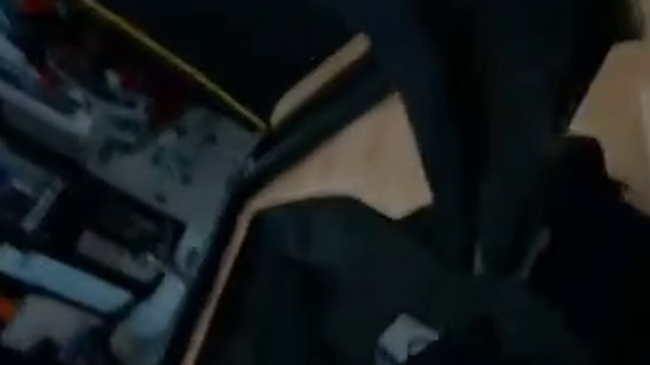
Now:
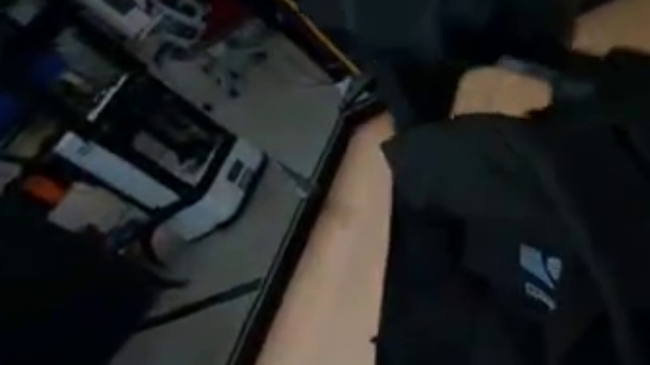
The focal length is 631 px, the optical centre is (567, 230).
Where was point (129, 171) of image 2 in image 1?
[76, 277]
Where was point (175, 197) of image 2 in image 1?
[129, 296]
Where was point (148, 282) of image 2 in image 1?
out of view
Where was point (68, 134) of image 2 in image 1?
[4, 248]
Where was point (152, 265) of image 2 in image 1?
out of view
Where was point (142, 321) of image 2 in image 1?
out of view
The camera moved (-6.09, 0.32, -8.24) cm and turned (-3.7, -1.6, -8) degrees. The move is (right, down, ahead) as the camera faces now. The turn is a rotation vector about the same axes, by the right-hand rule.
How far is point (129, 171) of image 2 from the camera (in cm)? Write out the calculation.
Match in image 1: (76, 277)
Lens distortion: too large to triangulate
Depth by eye ≈ 323.4 cm
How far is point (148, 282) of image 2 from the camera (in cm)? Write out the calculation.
Match in image 1: out of view, so can't triangulate
Depth by eye ≈ 340.3 cm
